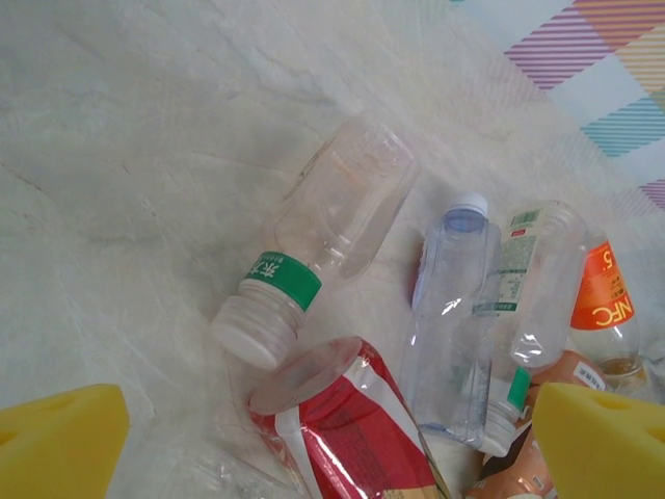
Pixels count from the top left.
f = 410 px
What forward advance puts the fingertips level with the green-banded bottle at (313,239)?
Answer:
12.5cm or so.
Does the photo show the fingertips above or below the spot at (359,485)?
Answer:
The fingertips appear above the spot at (359,485) in the photo.
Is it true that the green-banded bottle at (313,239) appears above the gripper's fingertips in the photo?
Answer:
Yes.
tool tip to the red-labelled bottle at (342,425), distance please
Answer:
The red-labelled bottle at (342,425) is 9.4cm away.
